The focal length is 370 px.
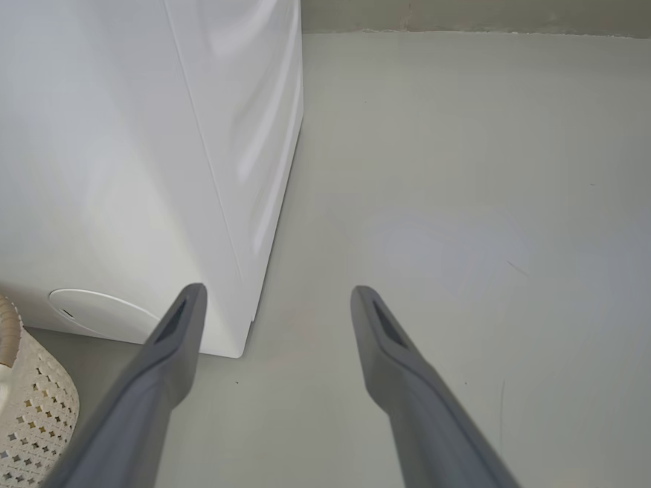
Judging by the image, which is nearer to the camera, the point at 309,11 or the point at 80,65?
the point at 80,65

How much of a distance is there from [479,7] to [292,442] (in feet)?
2.67

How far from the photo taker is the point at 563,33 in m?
0.77

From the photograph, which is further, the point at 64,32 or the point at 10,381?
the point at 10,381

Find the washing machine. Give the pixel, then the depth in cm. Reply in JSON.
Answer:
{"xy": [89, 154], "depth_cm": 15.2}

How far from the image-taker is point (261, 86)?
0.32 meters

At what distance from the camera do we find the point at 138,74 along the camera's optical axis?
0.14 metres

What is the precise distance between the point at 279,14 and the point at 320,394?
0.36 meters

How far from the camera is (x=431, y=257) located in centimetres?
43.9

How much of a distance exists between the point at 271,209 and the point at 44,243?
23.5 centimetres

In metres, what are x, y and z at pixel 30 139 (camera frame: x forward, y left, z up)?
(0.147, 0.132, 0.047)

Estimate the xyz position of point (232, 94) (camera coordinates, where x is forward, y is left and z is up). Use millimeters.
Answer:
(242, 62, 102)

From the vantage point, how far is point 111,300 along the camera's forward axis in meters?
0.26

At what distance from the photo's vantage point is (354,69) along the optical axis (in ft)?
2.28

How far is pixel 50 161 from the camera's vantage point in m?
0.16

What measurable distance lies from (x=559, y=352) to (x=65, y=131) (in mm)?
422

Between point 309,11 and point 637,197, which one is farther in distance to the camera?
point 309,11

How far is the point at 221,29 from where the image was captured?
0.21 metres
